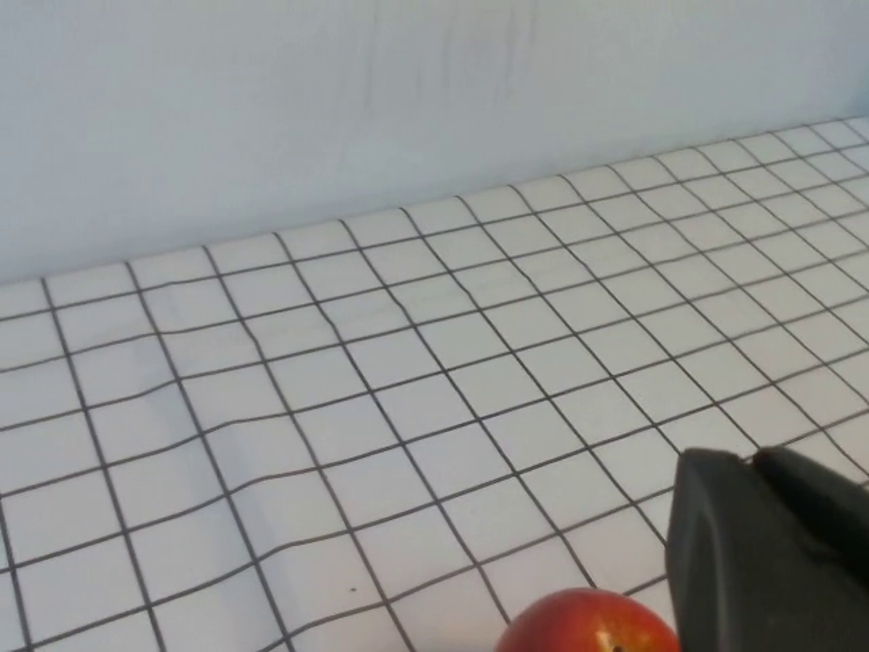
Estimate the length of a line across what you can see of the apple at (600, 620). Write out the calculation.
Actual size: about 5.6 cm
Endpoints: (513, 620), (661, 620)
Size in pixels = 661 - 513 = 148 px
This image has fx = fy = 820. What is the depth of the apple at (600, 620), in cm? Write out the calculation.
Depth = focal length * actual size / size in pixels = 820 * 5.6 / 148 = 31.0 cm
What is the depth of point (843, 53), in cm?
72.0
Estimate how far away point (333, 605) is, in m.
0.368
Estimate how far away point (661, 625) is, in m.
0.312
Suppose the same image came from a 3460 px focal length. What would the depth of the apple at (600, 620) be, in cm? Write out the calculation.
Depth = focal length * actual size / size in pixels = 3460 * 5.6 / 148 = 130.9 cm
